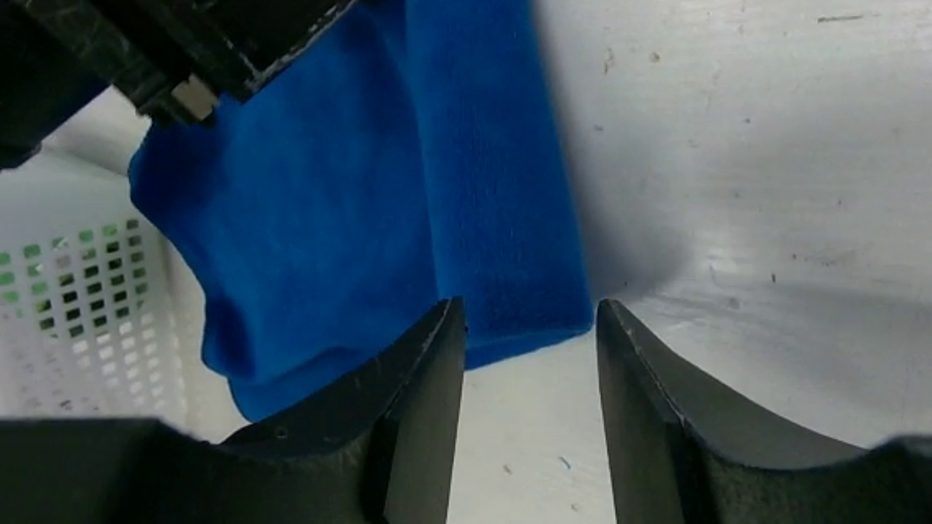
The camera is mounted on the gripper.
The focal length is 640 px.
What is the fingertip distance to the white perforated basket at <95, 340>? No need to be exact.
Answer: 34 cm.
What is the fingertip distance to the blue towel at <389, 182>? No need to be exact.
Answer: 11 cm.
